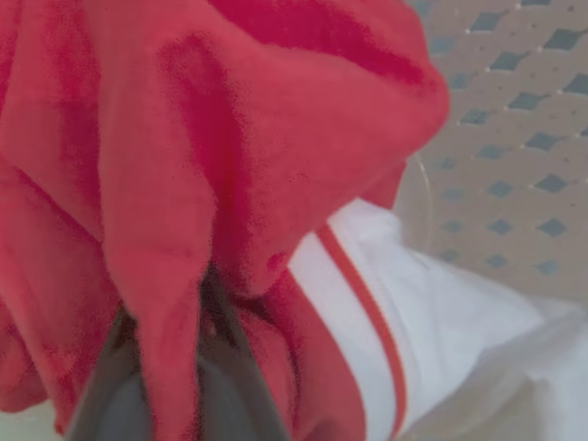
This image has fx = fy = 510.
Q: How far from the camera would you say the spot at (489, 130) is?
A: 0.155 meters.
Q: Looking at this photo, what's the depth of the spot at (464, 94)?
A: 0.155 meters.
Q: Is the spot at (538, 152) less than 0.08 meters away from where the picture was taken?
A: No.
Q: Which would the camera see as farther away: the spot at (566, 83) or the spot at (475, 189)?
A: The spot at (475, 189).
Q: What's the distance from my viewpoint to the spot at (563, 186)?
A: 0.147 meters.
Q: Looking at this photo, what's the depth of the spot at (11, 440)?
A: 0.150 meters.
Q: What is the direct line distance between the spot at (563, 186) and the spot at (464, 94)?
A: 0.036 meters.
